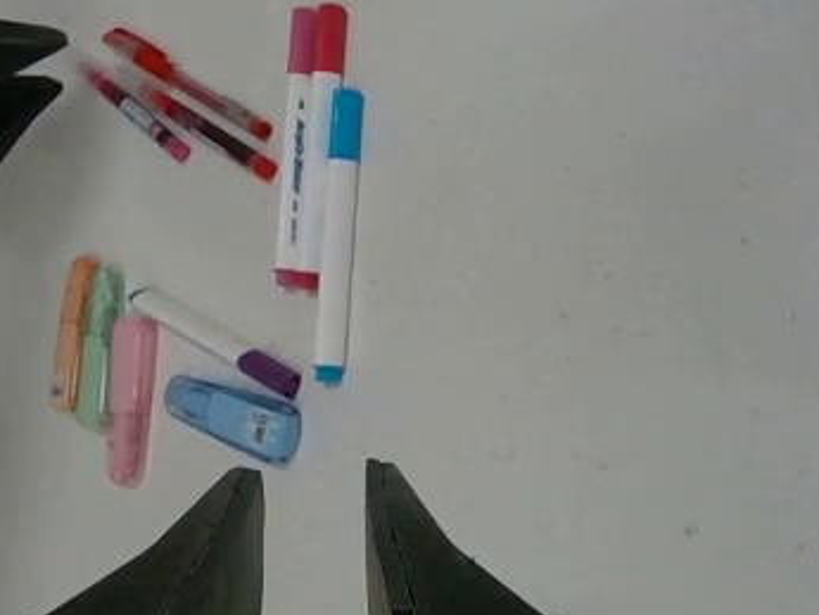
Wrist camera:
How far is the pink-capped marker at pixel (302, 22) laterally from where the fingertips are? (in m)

Left: 0.012 m

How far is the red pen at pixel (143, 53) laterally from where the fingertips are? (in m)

Left: 0.098 m

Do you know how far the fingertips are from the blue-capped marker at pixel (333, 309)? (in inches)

9.5 in

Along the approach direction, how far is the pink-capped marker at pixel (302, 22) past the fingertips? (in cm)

29.4 cm

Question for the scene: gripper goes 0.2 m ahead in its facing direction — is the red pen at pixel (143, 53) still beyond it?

Yes

